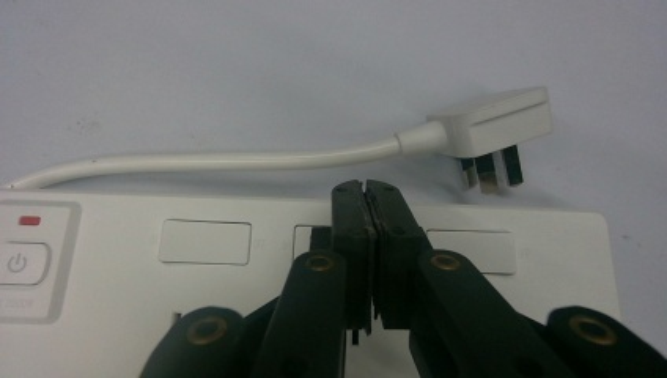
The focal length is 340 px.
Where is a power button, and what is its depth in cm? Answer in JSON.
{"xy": [24, 255], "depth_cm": 11.0}
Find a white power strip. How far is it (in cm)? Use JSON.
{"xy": [117, 262], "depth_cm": 11.2}
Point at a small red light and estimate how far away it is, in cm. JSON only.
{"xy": [25, 221], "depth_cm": 11.3}
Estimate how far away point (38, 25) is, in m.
0.160
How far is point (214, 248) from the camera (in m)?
0.113
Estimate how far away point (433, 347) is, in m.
0.065
